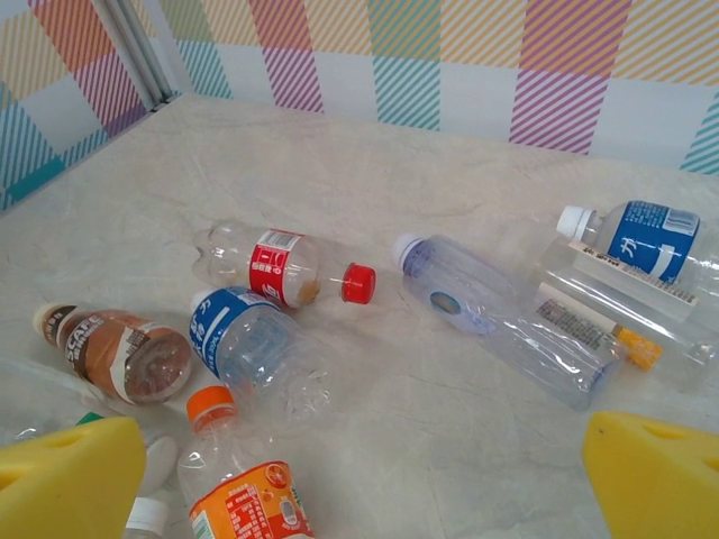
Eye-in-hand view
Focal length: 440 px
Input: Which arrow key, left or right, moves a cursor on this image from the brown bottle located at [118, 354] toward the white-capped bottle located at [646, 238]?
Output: right
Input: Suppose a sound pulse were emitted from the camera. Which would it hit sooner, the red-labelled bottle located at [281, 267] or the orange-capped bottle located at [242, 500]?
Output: the orange-capped bottle
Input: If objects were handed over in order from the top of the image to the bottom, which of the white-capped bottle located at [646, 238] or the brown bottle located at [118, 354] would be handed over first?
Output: the white-capped bottle
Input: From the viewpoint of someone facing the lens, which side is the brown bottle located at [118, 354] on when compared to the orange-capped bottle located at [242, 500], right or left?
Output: right
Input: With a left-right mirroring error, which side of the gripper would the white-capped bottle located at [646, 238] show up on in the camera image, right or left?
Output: left
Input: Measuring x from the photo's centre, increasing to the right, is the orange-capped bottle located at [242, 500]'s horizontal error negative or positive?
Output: negative
